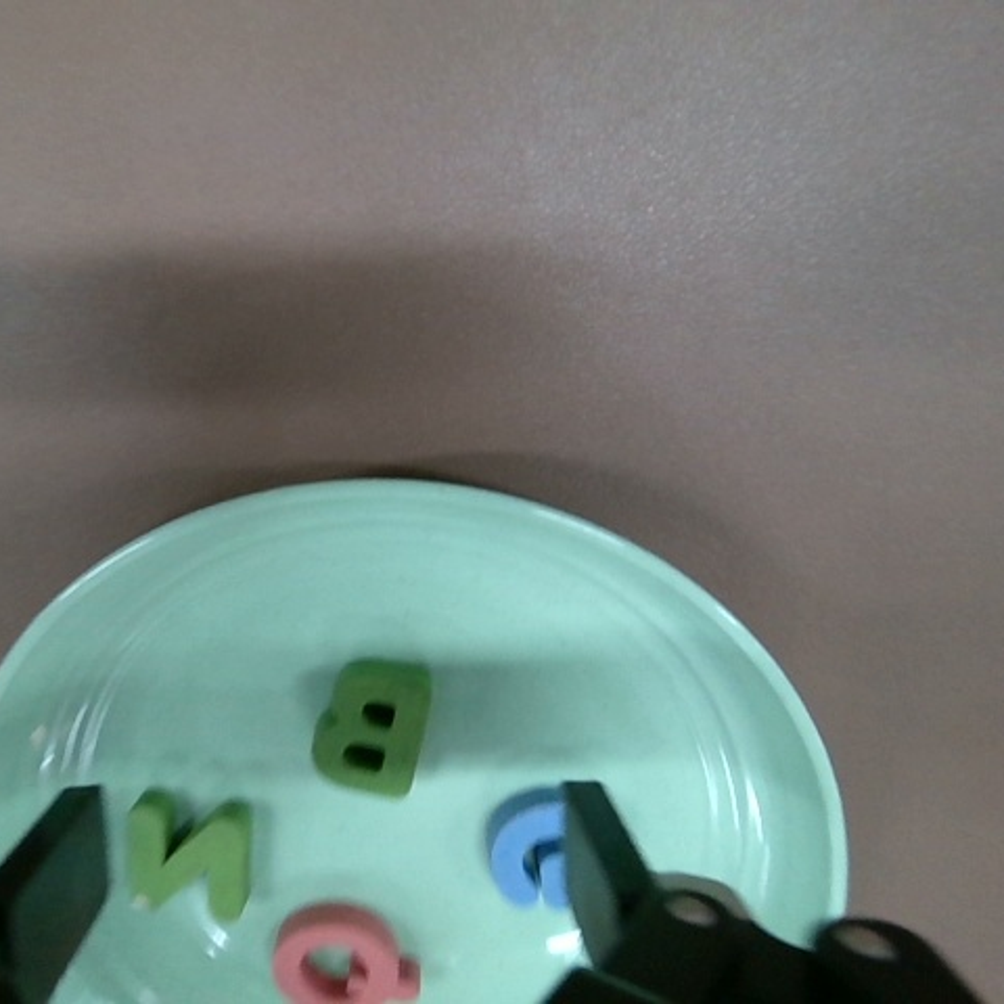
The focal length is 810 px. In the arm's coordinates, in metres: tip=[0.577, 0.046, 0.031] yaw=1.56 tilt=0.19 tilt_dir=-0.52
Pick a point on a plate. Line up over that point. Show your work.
Plate: at (180, 670)
Where the gripper would land: (348, 739)
Gap right in the image ~ -0.040 m
Gap up in the image ~ 0.013 m
Image right, in the arm's axes = (cos(yaw), sin(yaw)) = (cos(1.56), sin(1.56)) = (0.011, 1.000)
Image up, in the arm's axes = (-sin(yaw), cos(yaw)) = (-1.000, 0.011)
Move = gap right * image right + gap up * image up = -0.040 * (0.011, 1.000) + 0.013 * (-1.000, 0.011) = (-0.013, -0.040) m
New position = tip + move = (0.577, 0.046) + (-0.013, -0.040) = (0.564, 0.006) m
Length of the move = sqrt((-0.013)**2 + (-0.040)**2) = 0.042 m
Lined up before the move (within 0.02 m)? 0.042 >= 0.02, so no
